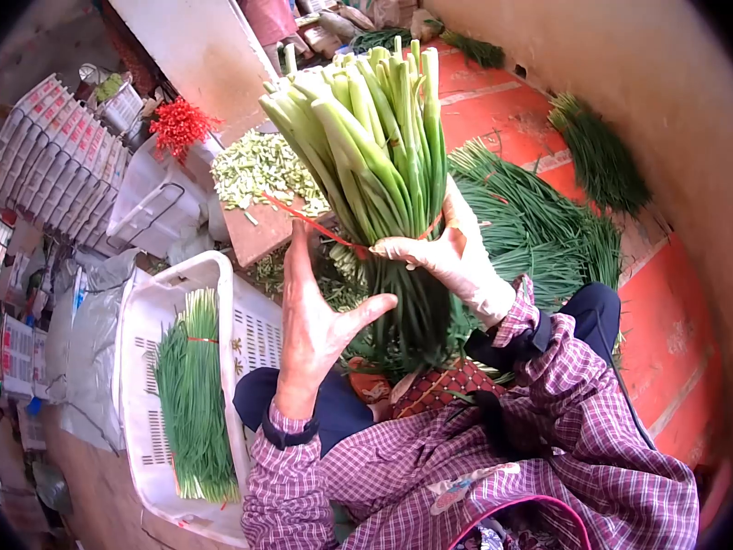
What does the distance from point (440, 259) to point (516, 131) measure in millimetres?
1107

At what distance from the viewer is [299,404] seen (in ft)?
0.78

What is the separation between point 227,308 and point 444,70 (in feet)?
5.40

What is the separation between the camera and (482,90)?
1.11 meters

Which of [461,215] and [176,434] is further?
[176,434]

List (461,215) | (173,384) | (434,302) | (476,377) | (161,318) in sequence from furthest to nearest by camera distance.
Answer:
1. (161,318)
2. (173,384)
3. (476,377)
4. (434,302)
5. (461,215)

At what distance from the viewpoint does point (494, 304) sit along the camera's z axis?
9.77 inches

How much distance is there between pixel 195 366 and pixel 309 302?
59.6 cm

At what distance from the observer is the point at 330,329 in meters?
0.25

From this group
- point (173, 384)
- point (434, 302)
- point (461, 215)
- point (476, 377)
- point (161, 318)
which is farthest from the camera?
point (161, 318)

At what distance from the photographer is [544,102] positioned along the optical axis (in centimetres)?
102.3

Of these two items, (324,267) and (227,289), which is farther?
(324,267)

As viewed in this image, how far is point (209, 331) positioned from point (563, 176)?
4.415 feet

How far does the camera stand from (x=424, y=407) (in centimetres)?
48.9

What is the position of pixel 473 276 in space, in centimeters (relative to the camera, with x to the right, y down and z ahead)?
(9.8, 0.1, 24.5)

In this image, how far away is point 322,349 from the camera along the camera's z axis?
24.1cm

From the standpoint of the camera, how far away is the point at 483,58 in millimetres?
1180

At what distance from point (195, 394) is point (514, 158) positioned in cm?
131.3

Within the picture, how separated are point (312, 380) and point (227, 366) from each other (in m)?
0.34

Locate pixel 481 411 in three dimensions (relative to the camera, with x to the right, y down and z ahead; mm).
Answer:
(195, 228, 405)

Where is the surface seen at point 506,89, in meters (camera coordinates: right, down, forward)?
(0.730, -0.957, 1.084)

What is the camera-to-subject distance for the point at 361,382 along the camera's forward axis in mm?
719

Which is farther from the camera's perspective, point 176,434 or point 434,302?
point 176,434
